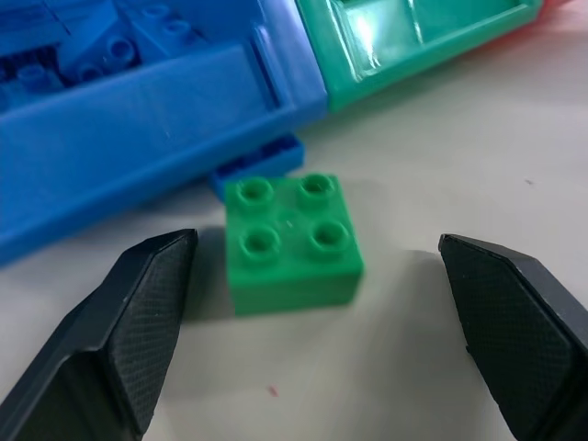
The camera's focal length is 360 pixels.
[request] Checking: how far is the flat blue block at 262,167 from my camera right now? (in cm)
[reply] 11.0cm
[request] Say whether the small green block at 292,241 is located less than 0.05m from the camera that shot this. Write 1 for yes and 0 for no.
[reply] 0
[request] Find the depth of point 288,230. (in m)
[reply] 0.088m
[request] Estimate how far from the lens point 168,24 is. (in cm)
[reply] 11.7cm
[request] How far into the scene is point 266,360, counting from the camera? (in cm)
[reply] 9.0cm
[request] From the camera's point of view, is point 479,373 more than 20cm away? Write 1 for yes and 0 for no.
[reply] 0
